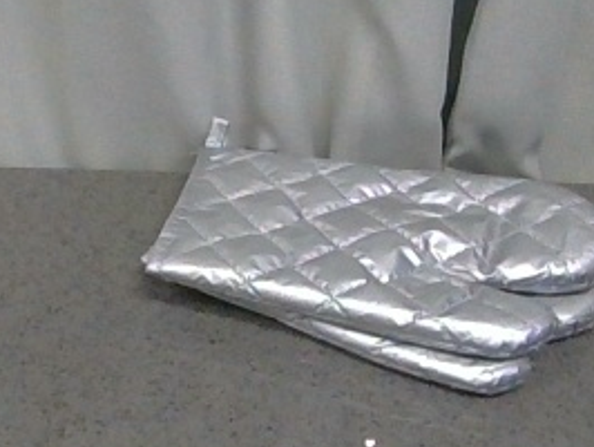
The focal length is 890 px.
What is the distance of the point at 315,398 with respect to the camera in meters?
0.481

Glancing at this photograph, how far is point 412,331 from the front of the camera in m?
0.492

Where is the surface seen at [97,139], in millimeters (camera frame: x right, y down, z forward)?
(-145, -61, 635)

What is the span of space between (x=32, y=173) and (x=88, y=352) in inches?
7.79

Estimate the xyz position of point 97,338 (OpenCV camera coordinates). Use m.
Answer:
(-0.113, 0.065, 0.495)

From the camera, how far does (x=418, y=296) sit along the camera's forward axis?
0.508 metres

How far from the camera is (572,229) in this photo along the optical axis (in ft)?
1.844

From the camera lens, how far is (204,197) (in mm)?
561

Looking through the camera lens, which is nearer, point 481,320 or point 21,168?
point 481,320

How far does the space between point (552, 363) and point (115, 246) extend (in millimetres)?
271

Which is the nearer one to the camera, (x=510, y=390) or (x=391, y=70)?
(x=510, y=390)

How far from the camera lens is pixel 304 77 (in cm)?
63.7

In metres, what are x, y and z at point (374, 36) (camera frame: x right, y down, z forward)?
(0.050, -0.125, 0.616)

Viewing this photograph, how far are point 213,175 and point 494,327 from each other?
0.200m

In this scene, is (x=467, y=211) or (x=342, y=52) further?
(x=342, y=52)

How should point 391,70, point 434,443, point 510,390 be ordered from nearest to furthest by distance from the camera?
1. point 434,443
2. point 510,390
3. point 391,70

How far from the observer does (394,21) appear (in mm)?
605

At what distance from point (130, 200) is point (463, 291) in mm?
237

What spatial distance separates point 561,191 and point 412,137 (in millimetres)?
113

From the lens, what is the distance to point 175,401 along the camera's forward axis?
0.464 m

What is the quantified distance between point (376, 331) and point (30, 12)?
30.8 cm

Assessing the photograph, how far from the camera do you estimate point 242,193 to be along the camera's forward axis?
568 millimetres

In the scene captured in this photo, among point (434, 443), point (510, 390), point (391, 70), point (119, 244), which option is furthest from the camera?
point (391, 70)
